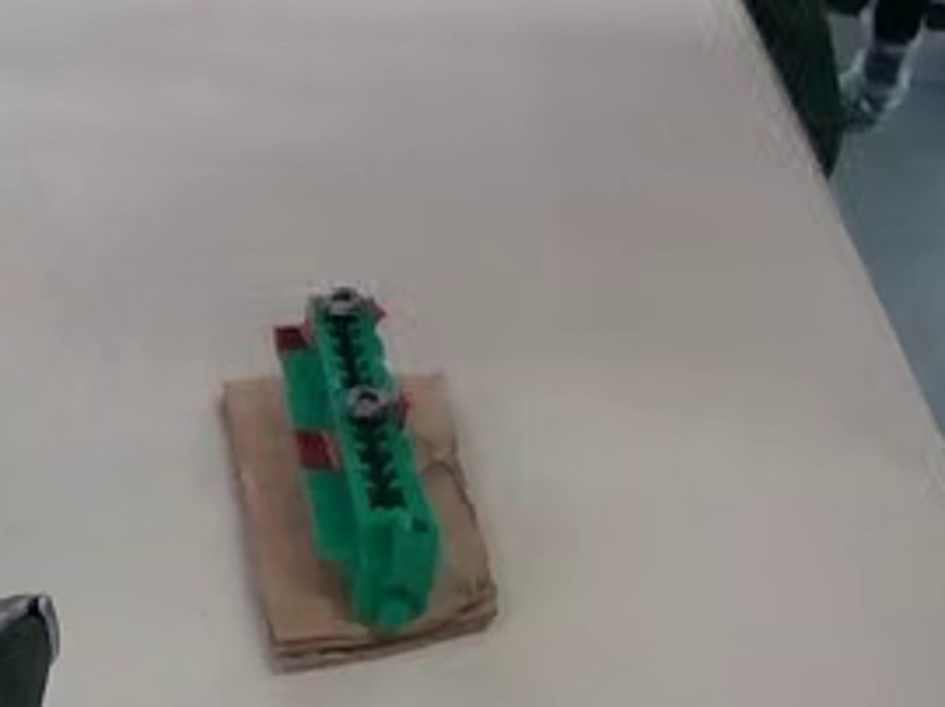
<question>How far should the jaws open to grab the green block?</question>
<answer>13 mm</answer>
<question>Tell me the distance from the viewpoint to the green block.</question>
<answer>154 mm</answer>
